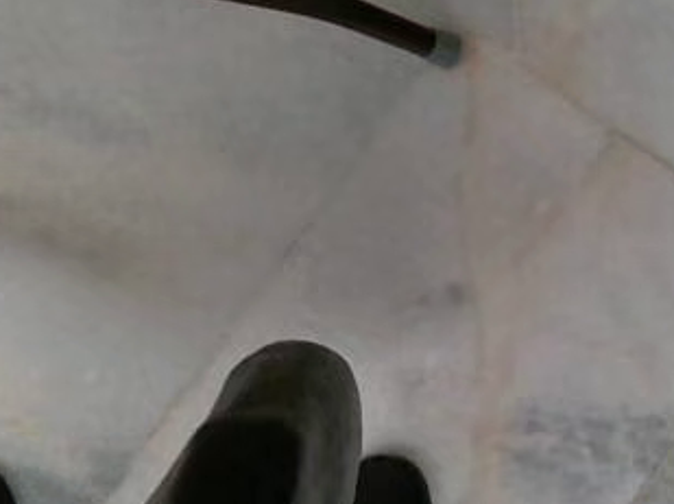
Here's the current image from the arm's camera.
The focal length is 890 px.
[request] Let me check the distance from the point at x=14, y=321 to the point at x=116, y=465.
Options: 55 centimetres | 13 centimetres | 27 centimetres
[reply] 13 centimetres
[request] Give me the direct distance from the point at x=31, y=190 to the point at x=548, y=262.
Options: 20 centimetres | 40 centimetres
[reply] 40 centimetres
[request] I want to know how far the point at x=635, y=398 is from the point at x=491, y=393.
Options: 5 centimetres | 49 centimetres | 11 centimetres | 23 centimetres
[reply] 11 centimetres
